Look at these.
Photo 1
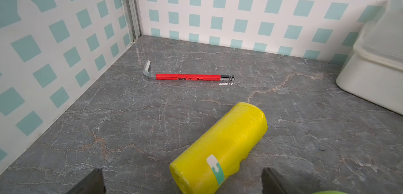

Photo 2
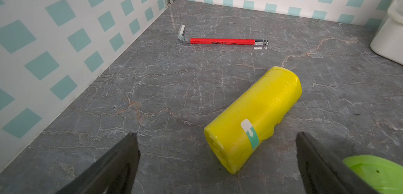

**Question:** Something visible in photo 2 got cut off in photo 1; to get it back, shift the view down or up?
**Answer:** down

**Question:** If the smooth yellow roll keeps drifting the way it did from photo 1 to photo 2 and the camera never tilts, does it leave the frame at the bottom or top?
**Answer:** top

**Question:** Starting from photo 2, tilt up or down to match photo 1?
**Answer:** up

